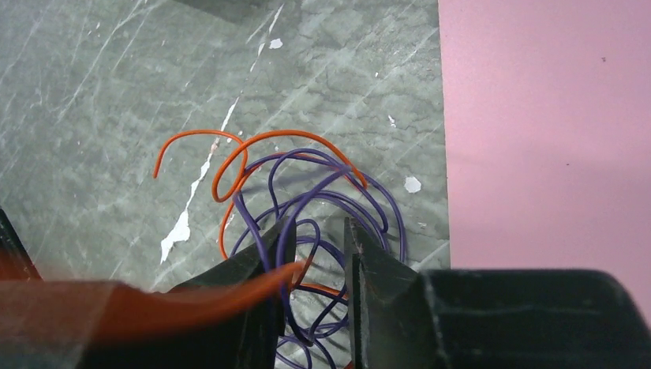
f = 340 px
> Along the viewing direction, how far away is the surface at <428, 221>?
5.5 in.
> Does the surface at <521, 104> or the surface at <43, 252> sit farther from the camera?
The surface at <43, 252>.
> Depth to the surface at <215, 37>, please.
8.6 in.
> Please tell me whether the surface at <192, 158> or the surface at <21, 120> is farther from the camera.
The surface at <21, 120>.
> Depth estimate for the surface at <43, 179>, please.
12.3 in.
> How far is the surface at <43, 179> to the surface at <428, 221>?
13.6 in.
